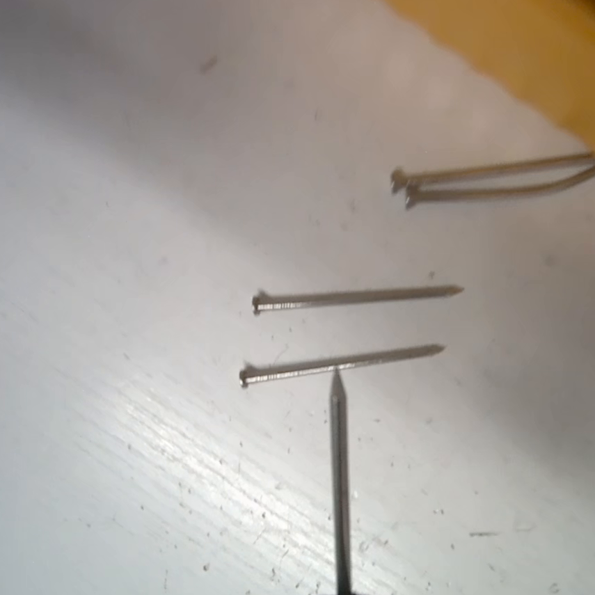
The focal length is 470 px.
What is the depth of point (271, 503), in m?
0.180
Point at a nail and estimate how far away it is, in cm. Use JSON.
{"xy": [276, 372], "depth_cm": 17.5}
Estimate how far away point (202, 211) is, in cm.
17.2
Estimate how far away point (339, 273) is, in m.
0.170
